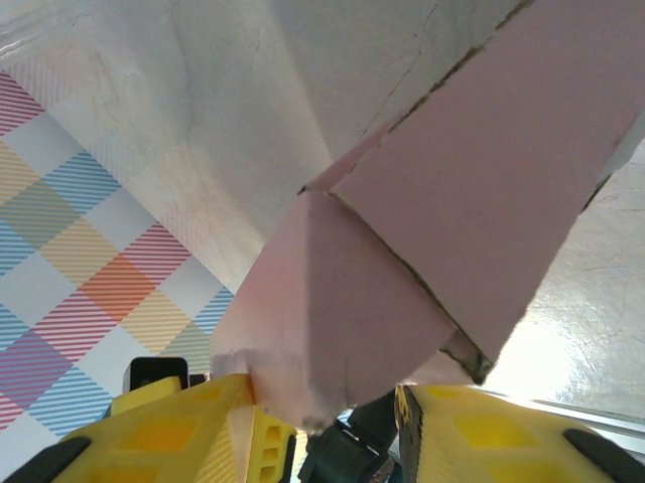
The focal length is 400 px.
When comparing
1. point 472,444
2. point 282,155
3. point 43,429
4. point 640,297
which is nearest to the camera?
point 472,444

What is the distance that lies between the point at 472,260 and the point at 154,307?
0.71 metres

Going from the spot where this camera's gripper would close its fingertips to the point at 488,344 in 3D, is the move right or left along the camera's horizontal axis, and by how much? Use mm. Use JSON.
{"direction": "right", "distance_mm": 31}

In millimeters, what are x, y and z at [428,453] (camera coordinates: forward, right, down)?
(68, 19, 36)

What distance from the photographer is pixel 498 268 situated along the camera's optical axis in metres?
0.08

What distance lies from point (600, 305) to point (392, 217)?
0.629 feet

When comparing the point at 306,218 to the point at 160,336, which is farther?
the point at 160,336

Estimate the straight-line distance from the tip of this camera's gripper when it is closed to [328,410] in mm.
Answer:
26

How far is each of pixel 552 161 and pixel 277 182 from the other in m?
0.26

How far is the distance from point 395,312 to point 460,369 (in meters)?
0.02

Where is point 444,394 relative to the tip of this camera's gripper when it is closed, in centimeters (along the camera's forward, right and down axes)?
(-1.6, 2.3, -0.5)

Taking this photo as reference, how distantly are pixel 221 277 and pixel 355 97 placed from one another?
1.694 feet

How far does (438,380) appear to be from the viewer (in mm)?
81

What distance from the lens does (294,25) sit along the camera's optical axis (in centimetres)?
20.3

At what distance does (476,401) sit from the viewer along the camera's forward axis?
0.07 m

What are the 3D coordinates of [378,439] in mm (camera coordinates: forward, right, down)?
(475, 73, 237)

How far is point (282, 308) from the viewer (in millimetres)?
84

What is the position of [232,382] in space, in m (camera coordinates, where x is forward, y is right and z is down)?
(0.083, -0.018, 0.030)

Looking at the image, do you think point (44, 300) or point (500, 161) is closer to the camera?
point (500, 161)

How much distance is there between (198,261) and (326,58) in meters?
0.61

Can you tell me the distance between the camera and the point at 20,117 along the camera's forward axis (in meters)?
0.66

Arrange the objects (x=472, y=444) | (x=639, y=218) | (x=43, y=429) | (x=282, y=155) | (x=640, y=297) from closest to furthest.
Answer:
(x=472, y=444) → (x=639, y=218) → (x=640, y=297) → (x=282, y=155) → (x=43, y=429)

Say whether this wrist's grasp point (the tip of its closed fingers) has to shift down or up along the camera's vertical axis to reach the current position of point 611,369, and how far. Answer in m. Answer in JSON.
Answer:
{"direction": "down", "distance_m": 0.041}

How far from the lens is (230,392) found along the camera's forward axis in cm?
7.9

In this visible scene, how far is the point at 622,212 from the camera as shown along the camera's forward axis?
165mm

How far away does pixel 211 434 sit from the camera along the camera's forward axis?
64 millimetres

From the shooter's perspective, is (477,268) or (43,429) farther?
(43,429)
